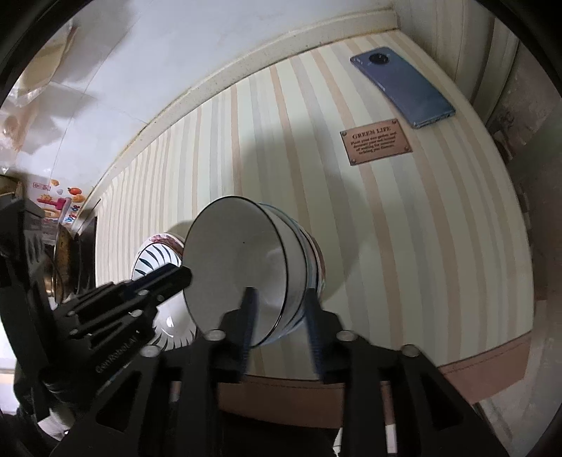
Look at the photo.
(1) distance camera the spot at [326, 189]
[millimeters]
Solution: 229 millimeters
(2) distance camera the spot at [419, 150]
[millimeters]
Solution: 183 millimeters
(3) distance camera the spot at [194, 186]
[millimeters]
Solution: 325 millimeters
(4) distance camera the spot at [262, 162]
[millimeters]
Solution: 271 millimeters
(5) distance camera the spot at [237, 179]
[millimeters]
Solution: 286 millimeters
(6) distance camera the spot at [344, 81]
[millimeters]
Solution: 229 millimeters
